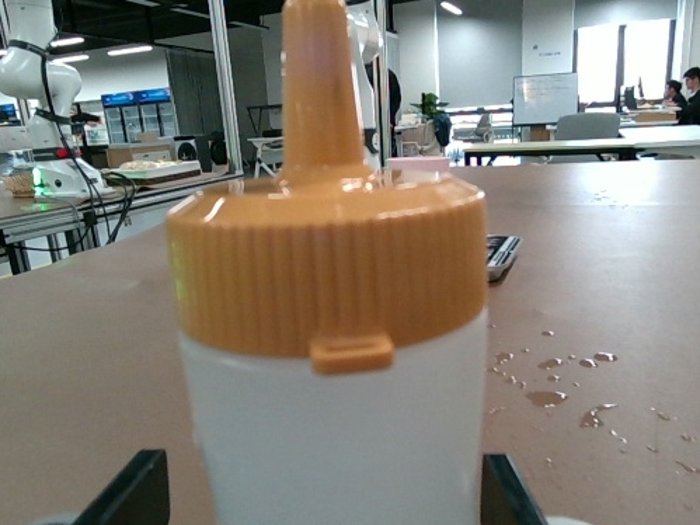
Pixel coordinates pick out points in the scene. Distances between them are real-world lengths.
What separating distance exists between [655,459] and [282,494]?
0.23 m

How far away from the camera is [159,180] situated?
193.4cm

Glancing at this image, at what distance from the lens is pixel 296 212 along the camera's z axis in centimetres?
9.1

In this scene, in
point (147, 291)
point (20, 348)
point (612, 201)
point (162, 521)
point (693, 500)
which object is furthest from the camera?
point (612, 201)

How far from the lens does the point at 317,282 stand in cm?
9.1

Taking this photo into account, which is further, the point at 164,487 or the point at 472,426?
the point at 164,487

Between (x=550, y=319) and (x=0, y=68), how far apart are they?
161.2cm

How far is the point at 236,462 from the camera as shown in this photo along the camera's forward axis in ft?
0.35

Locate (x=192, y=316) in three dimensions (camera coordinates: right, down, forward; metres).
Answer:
(-0.029, 0.010, 0.102)

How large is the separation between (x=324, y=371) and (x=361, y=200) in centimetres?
3.0

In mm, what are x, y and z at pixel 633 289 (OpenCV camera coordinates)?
(269, 26, 505)

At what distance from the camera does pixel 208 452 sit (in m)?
0.11

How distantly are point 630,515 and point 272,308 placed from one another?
0.21 meters

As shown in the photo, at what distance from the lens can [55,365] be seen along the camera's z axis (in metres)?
0.43

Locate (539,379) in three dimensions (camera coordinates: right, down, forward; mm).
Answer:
(124, 77, 350)

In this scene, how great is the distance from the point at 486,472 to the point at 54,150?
175.5 cm

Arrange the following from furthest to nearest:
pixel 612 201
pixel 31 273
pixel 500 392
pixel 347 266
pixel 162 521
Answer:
1. pixel 612 201
2. pixel 31 273
3. pixel 500 392
4. pixel 162 521
5. pixel 347 266

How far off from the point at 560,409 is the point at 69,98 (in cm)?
171.5

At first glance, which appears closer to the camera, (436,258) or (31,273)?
(436,258)

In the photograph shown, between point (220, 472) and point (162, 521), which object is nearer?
point (220, 472)

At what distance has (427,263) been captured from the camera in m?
0.09

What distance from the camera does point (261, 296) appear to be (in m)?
0.09

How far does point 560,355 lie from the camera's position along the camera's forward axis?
38.3 cm
